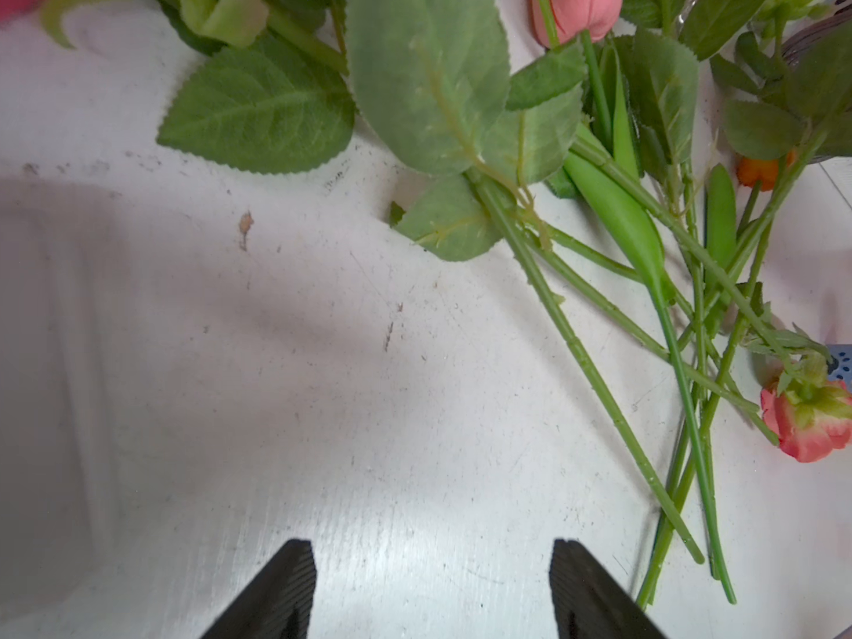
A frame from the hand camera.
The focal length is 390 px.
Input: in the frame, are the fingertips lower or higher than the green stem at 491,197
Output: In the frame, the fingertips appear lower than the green stem at 491,197.
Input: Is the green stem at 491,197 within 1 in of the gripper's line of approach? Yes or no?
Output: no
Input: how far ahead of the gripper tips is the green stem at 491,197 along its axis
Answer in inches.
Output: I'd say 2.8 in.
